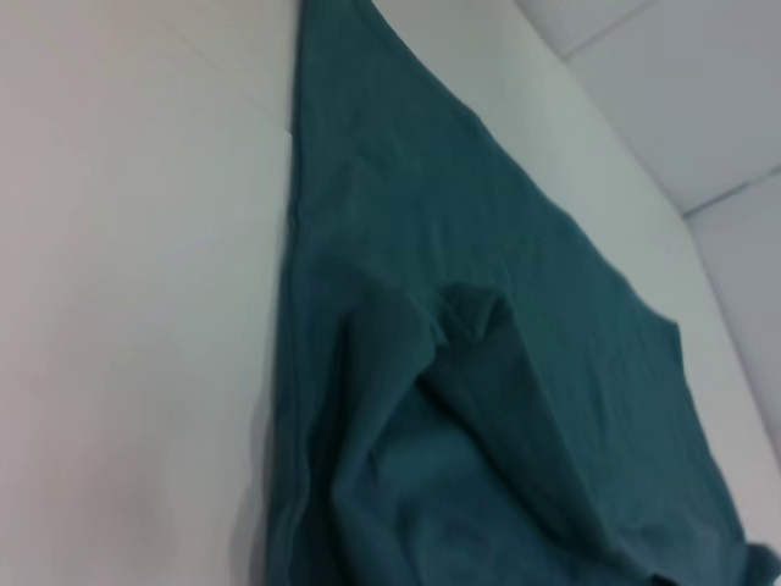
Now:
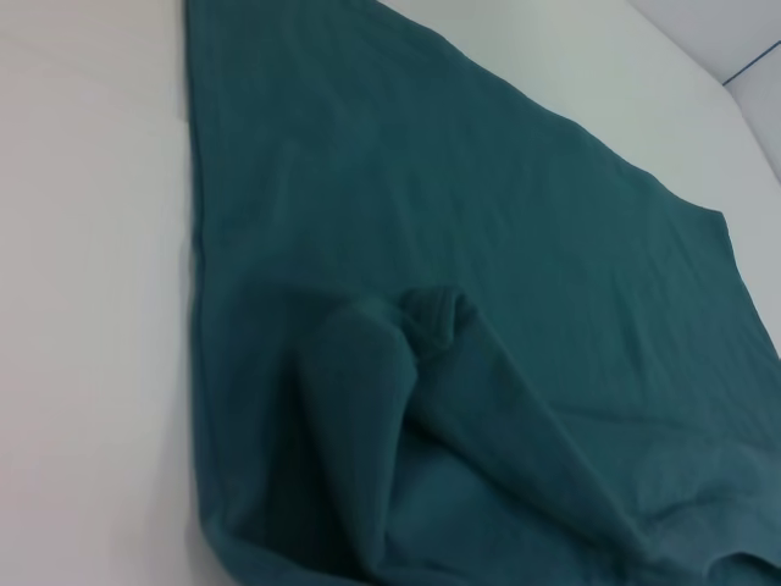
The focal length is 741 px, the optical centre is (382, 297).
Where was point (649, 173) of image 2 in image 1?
[623, 276]
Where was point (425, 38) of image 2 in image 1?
[465, 114]
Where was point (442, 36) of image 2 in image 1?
[477, 117]
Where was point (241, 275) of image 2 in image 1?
[321, 249]
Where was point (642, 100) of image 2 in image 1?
[622, 216]
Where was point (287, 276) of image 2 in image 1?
[353, 261]
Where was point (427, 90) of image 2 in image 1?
[463, 155]
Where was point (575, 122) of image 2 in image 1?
[570, 216]
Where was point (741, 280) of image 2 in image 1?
[686, 384]
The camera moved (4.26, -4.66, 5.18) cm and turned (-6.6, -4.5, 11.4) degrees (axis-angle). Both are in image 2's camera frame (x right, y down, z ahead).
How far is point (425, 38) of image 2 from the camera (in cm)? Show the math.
In image 1: (465, 114)
Lens distortion: small
Without the rotation = (465, 114) rotated by (6.6, 4.5, -11.4) degrees = (480, -1)
Shift in x = 480 − 425 = 55 px
Pixels from centre = 480 − 382 = 98 px
Depth = (focal length × move right − pixels from centre × move ahead) ÷ shift = (741 × 4.26 − 98 × 5.18) ÷ 55 = (3156.66 − 507.64) ÷ 55 = 2649.02 ÷ 55 = 48.2 cm
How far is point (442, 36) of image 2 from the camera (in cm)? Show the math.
In image 1: (477, 117)
Lens distortion: small
Without the rotation = (477, 117) rotated by (6.6, 4.5, -11.4) degrees = (493, -1)
Shift in x = 493 − 442 = 51 px
Pixels from centre = 493 − 382 = 111 px
Depth = (focal length × move right − pixels from centre × move ahead) ÷ shift = (741 × 4.26 − 111 × 5.18) ÷ 51 = (3156.66 − 574.98) ÷ 51 = 2581.68 ÷ 51 = 50.6 cm
